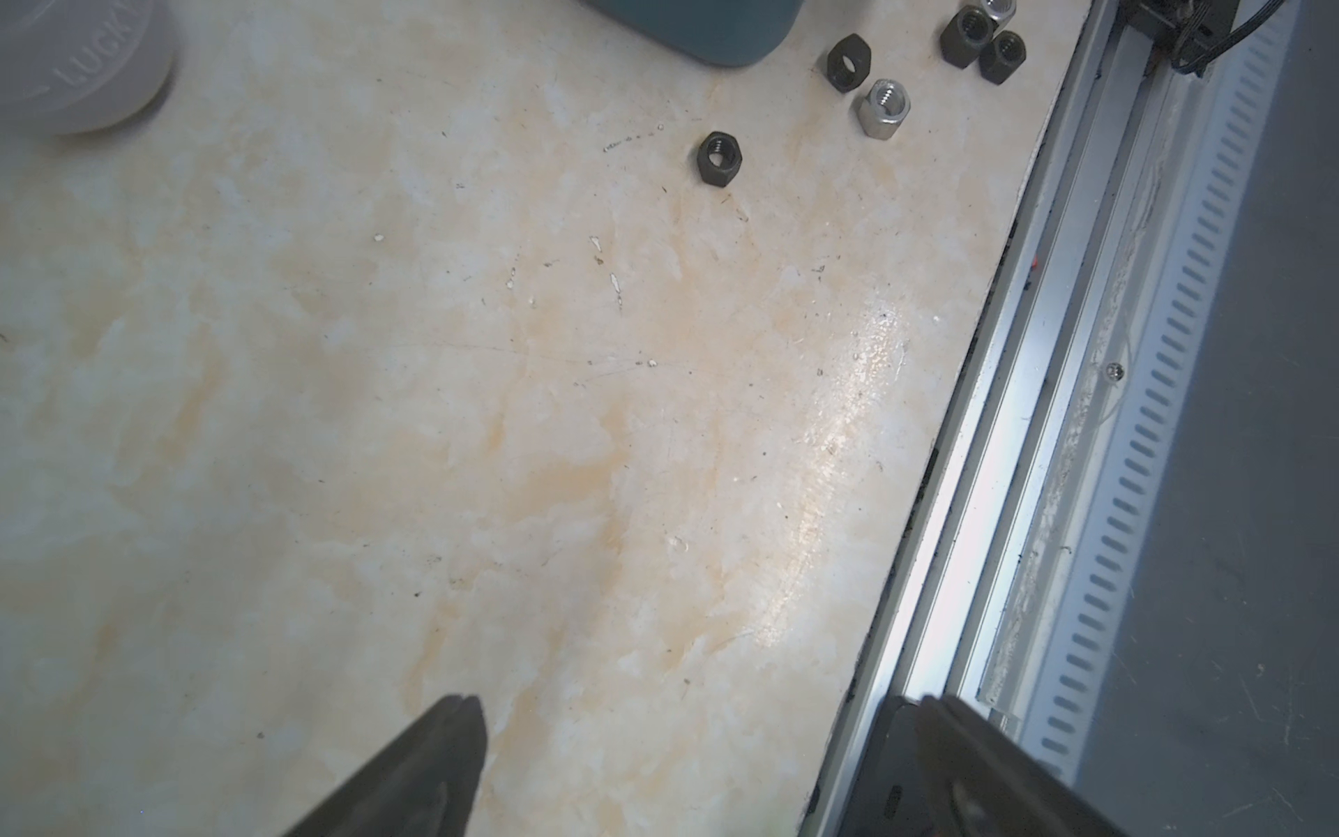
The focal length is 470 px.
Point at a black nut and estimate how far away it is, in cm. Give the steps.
Position in the image: (718, 169)
Edges: (711, 184), (726, 134)
Span in pixels = √((726 - 711)² + (184 - 134)²) = 52 px
True span ≈ 2.5 cm
Depth = focal length × true span / span in pixels = 470 × 2.5 / 52 = 22.6 cm
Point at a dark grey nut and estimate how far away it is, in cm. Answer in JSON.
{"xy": [1006, 50], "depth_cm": 27.3}
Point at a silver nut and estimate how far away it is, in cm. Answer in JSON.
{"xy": [886, 109], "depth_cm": 26.5}
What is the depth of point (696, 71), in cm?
25.1
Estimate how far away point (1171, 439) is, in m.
0.274
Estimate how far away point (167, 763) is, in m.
0.197
